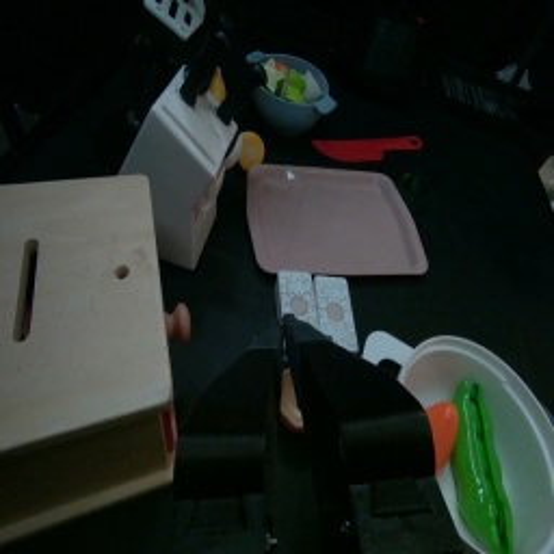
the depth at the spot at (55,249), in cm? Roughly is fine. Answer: 22 centimetres
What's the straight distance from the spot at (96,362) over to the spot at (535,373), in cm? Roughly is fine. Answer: 43 centimetres
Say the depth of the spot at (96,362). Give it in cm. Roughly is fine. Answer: 19 centimetres
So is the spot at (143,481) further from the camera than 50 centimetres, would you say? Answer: no
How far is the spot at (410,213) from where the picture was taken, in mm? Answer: 474 millimetres
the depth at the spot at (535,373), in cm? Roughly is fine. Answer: 37 centimetres
